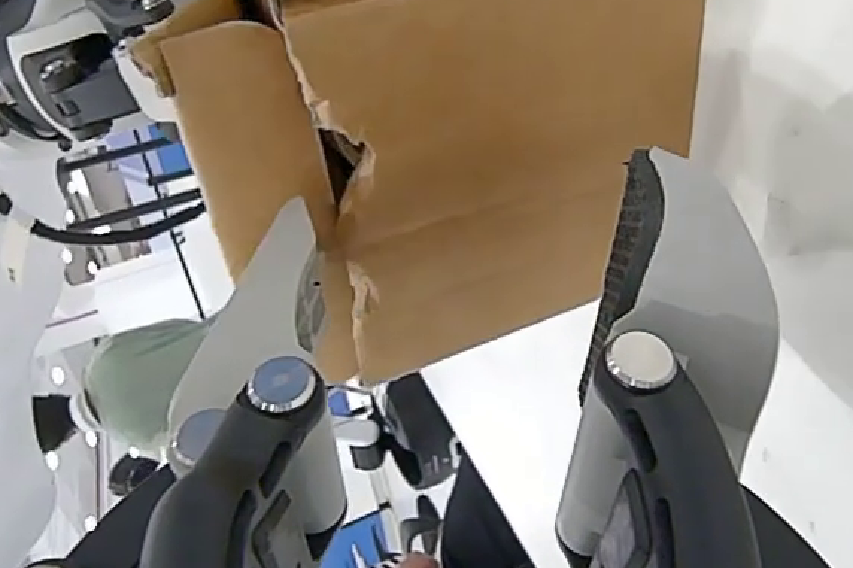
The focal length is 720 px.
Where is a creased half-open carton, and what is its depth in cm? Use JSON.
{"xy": [449, 66], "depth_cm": 11.2}
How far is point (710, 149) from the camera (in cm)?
14.8
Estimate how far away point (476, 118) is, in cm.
11.9
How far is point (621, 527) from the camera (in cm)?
8.0
